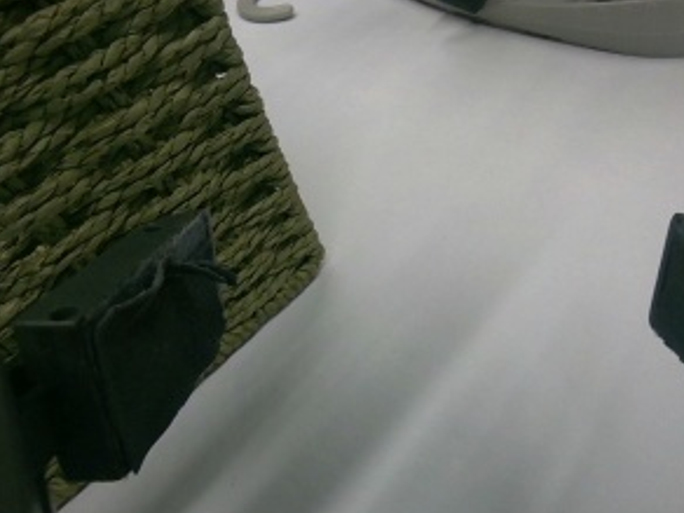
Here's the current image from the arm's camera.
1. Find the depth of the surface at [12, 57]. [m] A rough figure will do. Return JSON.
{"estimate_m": 0.10}
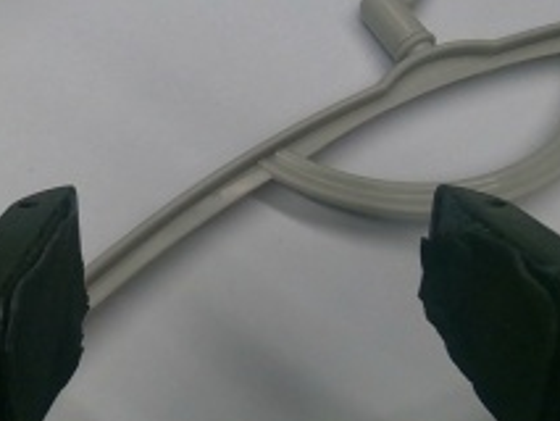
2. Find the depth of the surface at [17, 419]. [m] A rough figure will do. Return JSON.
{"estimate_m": 0.07}
